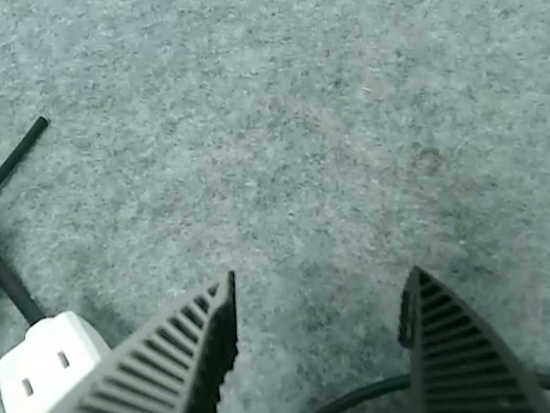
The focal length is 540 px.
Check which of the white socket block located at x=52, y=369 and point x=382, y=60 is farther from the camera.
Point x=382, y=60.
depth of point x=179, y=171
Approximately 20.7cm.
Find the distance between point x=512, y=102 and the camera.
Approximately 20.3cm.
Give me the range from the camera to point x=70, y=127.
Approximately 22.5cm.
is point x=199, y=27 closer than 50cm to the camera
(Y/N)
Y.
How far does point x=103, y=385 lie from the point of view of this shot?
Approximately 8.9cm.
